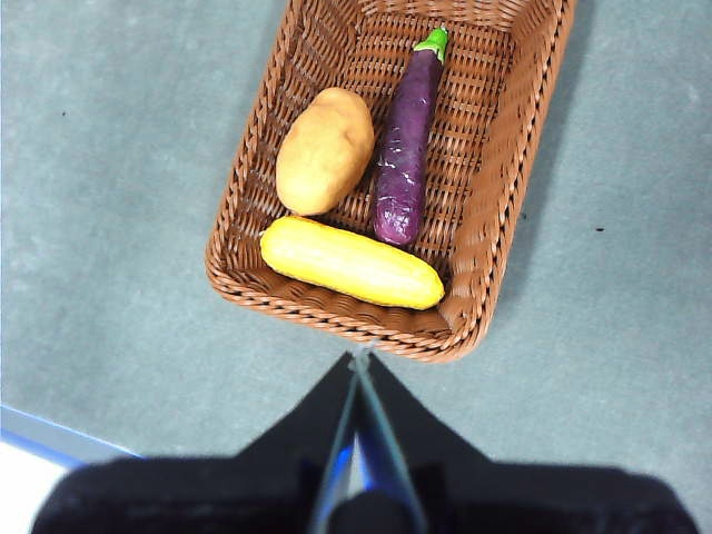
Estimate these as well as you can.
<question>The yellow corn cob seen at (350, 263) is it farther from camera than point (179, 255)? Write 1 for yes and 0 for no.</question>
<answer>0</answer>
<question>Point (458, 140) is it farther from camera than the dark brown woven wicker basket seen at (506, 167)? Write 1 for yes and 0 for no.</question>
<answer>1</answer>
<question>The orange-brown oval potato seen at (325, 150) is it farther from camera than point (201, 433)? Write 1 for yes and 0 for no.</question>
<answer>0</answer>
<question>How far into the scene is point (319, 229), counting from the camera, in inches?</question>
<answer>Somewhere near 13.4 in.</answer>
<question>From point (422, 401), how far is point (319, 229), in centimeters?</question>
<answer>Somewhere around 14.4 cm.</answer>
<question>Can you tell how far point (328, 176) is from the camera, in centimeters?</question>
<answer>Roughly 33.0 cm.</answer>
